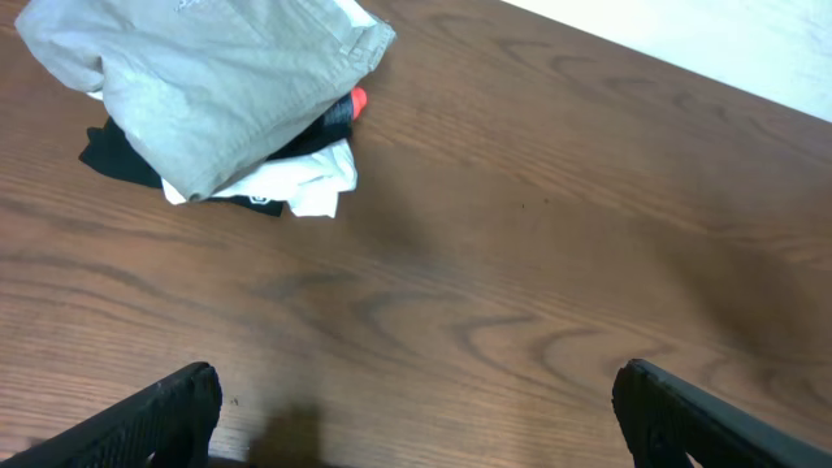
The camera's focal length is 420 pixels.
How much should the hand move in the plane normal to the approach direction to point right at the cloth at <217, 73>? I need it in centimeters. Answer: Left 16.1 centimeters / up 4.0 centimeters.
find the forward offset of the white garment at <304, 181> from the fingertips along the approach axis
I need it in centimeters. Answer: 35.0 centimeters.
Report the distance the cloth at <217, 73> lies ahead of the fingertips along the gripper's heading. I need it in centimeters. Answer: 28.6 centimeters.
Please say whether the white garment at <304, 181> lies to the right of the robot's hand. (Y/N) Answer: N.
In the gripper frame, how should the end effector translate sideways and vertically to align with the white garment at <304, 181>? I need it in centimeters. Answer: Left 12.0 centimeters / down 7.2 centimeters.
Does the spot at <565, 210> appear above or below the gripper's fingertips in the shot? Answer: Above.
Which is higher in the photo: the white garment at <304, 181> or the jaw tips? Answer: The white garment at <304, 181>.
